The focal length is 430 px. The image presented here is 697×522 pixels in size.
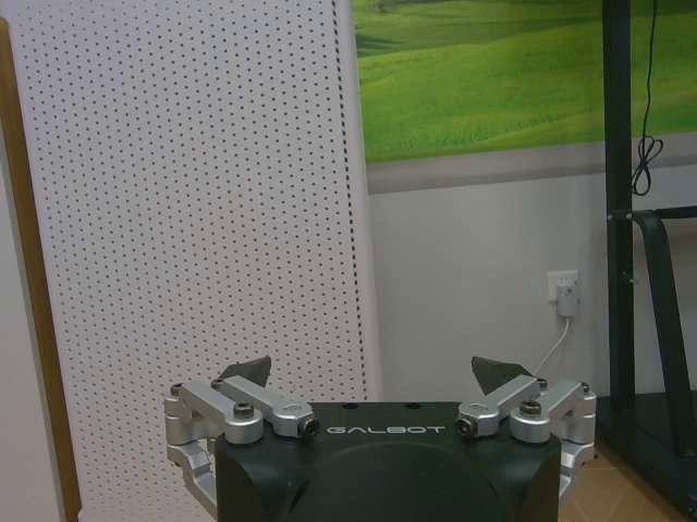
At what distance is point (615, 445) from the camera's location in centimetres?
97.5

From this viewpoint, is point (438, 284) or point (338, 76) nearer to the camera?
point (338, 76)

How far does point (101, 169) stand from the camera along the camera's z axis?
27.39 inches

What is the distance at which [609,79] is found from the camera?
1.01 m

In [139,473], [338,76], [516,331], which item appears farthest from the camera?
[516,331]

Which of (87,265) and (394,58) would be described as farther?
(394,58)

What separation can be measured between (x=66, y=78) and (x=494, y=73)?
3.208ft

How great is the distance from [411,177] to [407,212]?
0.10m

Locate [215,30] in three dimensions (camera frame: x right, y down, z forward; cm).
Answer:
(-21.1, -36.9, 66.7)

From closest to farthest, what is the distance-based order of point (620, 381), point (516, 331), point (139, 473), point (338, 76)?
point (338, 76), point (139, 473), point (620, 381), point (516, 331)

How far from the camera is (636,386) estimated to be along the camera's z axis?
119.7 cm

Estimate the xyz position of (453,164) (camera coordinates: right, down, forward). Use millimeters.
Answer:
(282, -278, 1172)

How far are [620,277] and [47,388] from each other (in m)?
1.25

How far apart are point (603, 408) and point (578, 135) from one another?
71.7cm

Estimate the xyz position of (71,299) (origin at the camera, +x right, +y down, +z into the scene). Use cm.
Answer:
(-47.1, 5.6, 72.1)

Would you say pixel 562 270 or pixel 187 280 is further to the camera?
pixel 562 270

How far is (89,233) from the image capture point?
0.71m

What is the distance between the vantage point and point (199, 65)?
0.67 meters

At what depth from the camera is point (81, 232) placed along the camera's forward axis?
2.323 feet

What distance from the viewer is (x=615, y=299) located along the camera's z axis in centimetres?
105.4

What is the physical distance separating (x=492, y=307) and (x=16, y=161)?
1.13 metres

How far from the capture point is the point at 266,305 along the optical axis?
0.70 m

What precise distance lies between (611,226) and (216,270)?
923 millimetres
